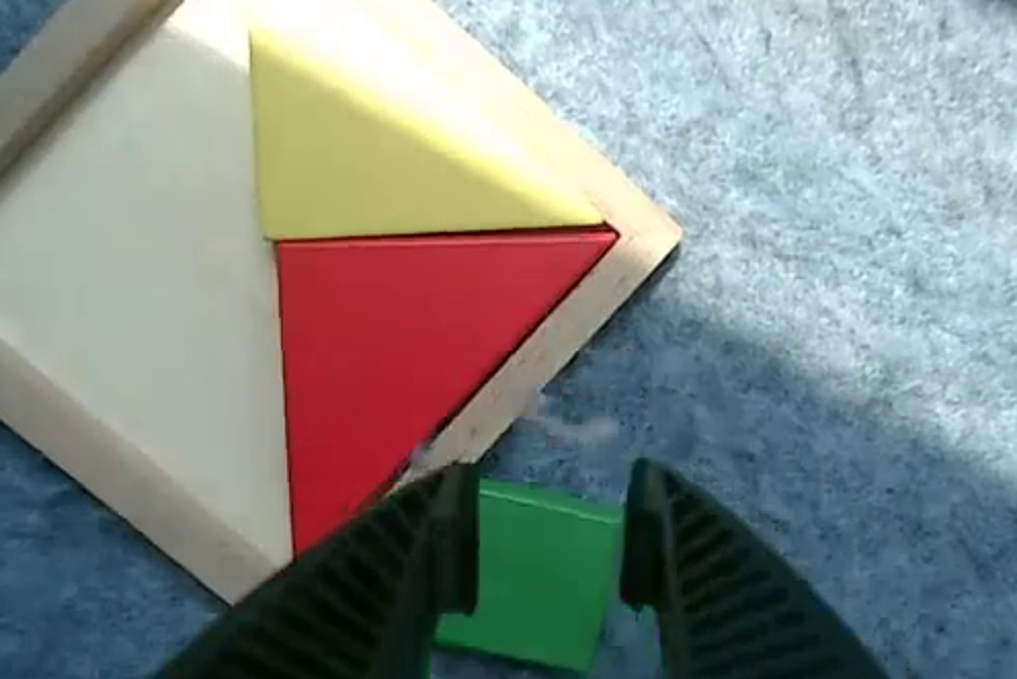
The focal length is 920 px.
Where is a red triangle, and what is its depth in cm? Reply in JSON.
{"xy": [396, 327], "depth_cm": 18.5}
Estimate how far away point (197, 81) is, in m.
0.188
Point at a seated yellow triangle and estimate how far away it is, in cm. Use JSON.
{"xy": [374, 148], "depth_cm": 18.4}
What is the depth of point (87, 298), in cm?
18.9
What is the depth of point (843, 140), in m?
0.197
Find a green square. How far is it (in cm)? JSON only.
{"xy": [550, 544], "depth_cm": 18.9}
